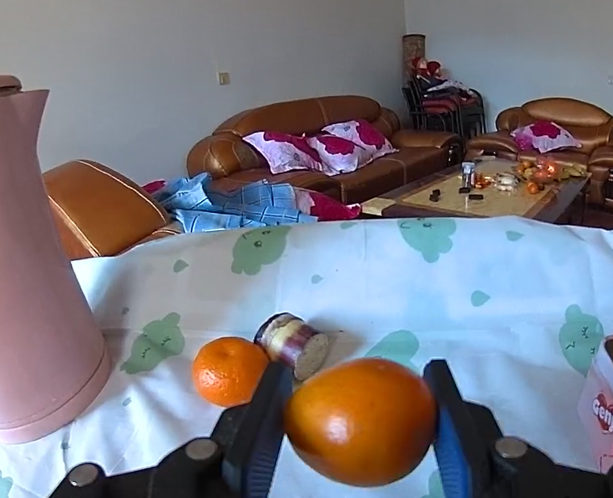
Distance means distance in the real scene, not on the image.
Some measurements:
Tell me the distance between pixel <215, 94> and pixel <36, 61>. Roughly is fine.

A string stretched from pixel <215, 94> to pixel <36, 61> would measure 1.3 m.

How far does the camera sit from pixel <440, 10>? Roughly is fine.

In this image, the depth of pixel <440, 10> is roughly 3.8 m.

Depth-wise, pixel <164, 290> or pixel <36, 61>: which comes first?

Pixel <164, 290> and pixel <36, 61> differ in depth, and the closer of them is pixel <164, 290>.

What distance separates pixel <330, 83> from the camera? Roughly is fine.

Relative to the camera, pixel <330, 83> sits at a depth of 3.4 m.

depth of pixel <124, 86>
Roughly is fine.

The camera's distance to pixel <124, 86> comes out to 2.2 m.

Find the depth of pixel <215, 94>. Roughly is fine.

The camera's distance to pixel <215, 94> comes out to 2.6 m.

